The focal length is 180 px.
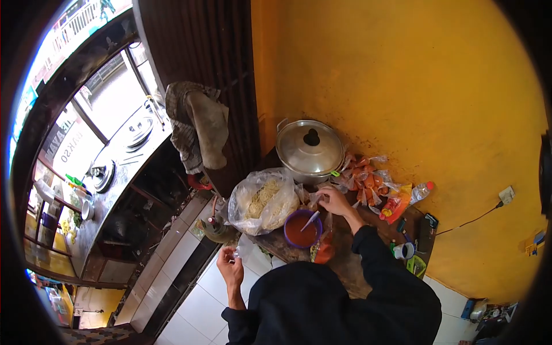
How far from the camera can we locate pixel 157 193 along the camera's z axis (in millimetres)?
1390

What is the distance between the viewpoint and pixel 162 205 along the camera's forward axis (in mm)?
1447

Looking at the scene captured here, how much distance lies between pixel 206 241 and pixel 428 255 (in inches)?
59.60

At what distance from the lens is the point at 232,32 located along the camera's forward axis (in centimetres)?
36.9

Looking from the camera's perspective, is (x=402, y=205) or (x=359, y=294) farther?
(x=402, y=205)

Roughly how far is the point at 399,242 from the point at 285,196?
0.541 m

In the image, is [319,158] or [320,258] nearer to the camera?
[320,258]

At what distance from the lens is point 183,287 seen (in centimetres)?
108.5

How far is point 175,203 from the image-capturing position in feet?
4.926

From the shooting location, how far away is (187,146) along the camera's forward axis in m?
0.428

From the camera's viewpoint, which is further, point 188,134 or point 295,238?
point 295,238

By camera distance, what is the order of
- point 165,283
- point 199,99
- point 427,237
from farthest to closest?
1. point 165,283
2. point 427,237
3. point 199,99

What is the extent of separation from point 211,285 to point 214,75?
1.391 m

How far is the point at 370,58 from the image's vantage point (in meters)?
0.376

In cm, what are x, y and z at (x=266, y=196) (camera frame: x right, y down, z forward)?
(-5.8, 8.3, 66.8)

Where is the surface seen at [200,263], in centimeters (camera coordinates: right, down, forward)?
(-65.5, 71.3, 117.7)

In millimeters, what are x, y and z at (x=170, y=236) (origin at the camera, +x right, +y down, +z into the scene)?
(-1108, 616, 1426)

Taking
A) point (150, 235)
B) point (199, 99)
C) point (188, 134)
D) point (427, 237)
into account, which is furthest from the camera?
point (150, 235)

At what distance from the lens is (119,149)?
95.1 centimetres

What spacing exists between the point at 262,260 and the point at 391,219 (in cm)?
96.2

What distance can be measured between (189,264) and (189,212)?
561 mm

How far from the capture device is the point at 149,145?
1015mm

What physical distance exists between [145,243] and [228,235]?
1.188 m
